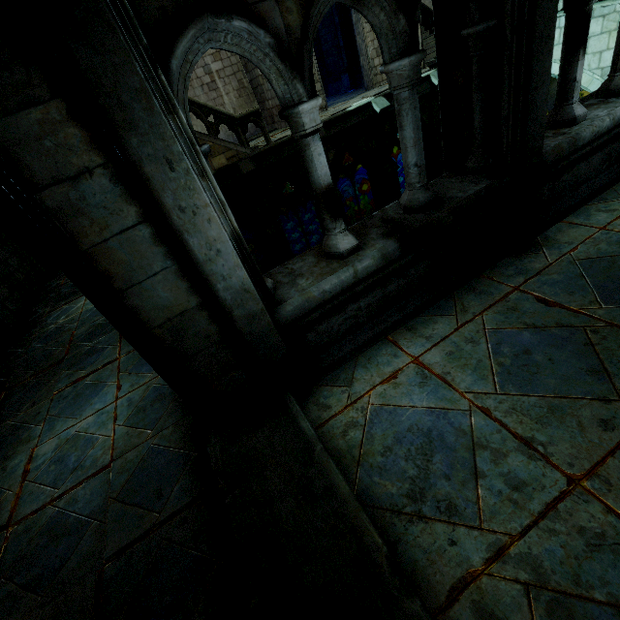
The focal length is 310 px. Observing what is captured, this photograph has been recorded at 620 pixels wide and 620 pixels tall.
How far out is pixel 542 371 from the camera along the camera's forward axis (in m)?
2.45

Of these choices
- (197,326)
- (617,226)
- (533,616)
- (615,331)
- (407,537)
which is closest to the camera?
(533,616)

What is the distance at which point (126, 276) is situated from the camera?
1.98m

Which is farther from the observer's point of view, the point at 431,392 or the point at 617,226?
the point at 617,226

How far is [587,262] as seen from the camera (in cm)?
318

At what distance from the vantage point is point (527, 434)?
84.4 inches

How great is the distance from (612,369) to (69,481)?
15.9 feet

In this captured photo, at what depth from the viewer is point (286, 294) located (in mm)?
2717

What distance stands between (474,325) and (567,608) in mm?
2037

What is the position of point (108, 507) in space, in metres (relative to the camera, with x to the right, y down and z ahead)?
(-1.73, 1.70, 2.67)

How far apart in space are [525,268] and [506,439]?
6.83 ft

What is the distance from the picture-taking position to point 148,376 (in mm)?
4016

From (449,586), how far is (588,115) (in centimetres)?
491

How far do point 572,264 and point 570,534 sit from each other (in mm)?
2622

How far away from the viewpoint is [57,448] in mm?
3514

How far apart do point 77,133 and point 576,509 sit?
342 centimetres

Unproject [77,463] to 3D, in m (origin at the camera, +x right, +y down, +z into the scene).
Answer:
(-2.43, 1.60, 3.23)

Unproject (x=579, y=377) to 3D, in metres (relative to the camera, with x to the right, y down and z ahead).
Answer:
(2.02, 0.50, 2.32)

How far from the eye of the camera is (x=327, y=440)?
2592 millimetres

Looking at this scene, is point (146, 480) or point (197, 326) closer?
point (197, 326)

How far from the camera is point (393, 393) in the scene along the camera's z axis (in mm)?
2730

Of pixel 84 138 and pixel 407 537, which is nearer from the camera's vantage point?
pixel 84 138

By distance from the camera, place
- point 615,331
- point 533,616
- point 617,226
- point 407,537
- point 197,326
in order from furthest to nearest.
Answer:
point 617,226
point 615,331
point 197,326
point 407,537
point 533,616
